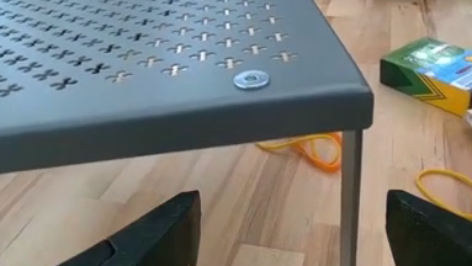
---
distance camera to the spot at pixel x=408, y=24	516 mm
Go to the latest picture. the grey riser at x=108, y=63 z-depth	126 mm
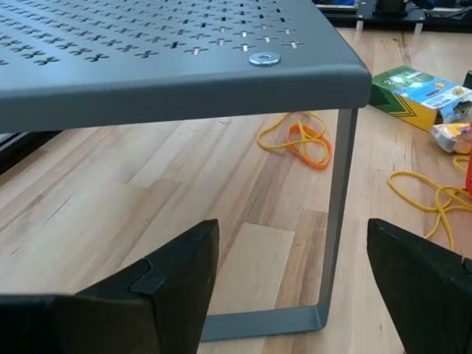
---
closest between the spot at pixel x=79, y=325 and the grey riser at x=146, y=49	the spot at pixel x=79, y=325
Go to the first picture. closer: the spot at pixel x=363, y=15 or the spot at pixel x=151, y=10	the spot at pixel x=151, y=10
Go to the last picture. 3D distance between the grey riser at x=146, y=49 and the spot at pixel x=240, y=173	197 mm
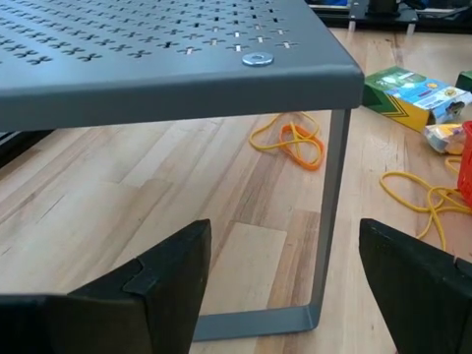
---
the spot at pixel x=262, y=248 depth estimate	230 mm
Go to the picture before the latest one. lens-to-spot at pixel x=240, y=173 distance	300 mm
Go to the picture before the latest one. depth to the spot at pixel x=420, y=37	546 mm
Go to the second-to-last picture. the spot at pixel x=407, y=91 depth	337 mm
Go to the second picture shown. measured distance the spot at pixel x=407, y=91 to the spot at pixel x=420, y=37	298 mm
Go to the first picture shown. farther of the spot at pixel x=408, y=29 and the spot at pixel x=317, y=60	the spot at pixel x=408, y=29
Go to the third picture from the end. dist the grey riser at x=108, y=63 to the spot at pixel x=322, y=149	230 mm
